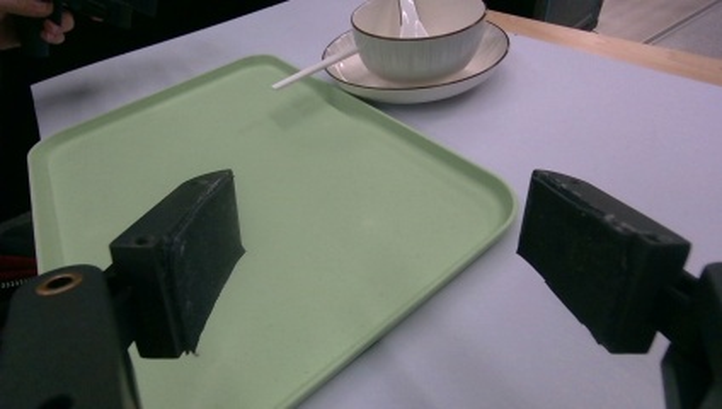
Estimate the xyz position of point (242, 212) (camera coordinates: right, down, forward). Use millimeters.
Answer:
(-85, 6, 266)

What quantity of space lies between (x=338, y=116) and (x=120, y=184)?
195 mm

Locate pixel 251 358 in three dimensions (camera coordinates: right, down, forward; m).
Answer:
(-0.055, 0.078, 0.187)

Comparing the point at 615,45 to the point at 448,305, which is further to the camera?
the point at 615,45

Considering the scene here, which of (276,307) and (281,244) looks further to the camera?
(281,244)

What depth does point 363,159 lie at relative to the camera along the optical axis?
0.955 ft

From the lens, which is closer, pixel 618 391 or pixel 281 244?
pixel 618 391

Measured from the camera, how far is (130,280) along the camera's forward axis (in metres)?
0.069

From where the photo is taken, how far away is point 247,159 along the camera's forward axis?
0.312 metres

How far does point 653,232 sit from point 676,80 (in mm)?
351

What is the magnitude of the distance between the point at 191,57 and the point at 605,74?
1.641 feet

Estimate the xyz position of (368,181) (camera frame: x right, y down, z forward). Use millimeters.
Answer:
(6, -17, 272)

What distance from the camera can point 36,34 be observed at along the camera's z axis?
398mm

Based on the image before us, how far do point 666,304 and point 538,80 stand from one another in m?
0.333

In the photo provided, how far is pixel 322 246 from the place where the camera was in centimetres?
23.3

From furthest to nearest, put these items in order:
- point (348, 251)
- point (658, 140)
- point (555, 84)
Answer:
1. point (555, 84)
2. point (658, 140)
3. point (348, 251)

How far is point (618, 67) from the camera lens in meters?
0.347

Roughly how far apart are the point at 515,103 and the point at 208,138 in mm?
280

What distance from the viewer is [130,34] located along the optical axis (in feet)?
2.012

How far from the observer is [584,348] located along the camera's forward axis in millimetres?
169

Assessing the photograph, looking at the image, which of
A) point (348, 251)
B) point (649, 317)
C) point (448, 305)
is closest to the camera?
point (649, 317)

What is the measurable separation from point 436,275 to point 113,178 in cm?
28.7

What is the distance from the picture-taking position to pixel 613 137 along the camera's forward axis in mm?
275
